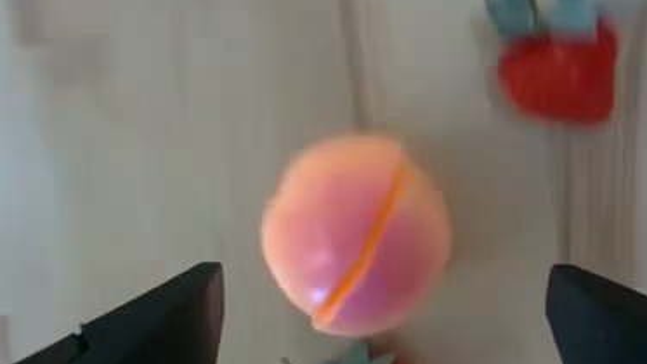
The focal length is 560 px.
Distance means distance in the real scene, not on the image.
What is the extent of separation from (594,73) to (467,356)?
95mm

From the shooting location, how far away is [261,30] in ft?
0.620

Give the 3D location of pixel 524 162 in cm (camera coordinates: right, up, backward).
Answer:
(6.2, 0.6, -17.3)

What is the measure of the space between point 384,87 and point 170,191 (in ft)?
0.270

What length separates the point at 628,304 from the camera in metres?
0.084

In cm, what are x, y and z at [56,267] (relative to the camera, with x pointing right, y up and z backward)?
(-9.8, -3.2, -20.8)

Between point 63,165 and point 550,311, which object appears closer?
point 550,311

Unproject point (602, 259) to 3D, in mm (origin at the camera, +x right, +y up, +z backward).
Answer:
(86, -24, -169)

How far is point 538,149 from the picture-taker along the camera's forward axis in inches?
6.76

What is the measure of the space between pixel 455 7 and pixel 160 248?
128 mm

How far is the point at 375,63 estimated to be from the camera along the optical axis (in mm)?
181

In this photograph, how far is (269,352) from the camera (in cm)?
19.3

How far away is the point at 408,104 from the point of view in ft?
0.589

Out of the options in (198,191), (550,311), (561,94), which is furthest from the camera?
(198,191)

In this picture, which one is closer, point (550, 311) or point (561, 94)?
point (550, 311)

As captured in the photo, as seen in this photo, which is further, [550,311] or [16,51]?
[16,51]

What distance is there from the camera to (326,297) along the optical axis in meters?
0.144

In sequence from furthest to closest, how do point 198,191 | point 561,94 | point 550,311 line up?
point 198,191 > point 561,94 > point 550,311

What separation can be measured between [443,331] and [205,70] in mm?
118

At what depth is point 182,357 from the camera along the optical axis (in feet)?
0.278

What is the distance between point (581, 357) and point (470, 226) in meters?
0.086

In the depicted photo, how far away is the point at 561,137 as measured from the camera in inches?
6.70
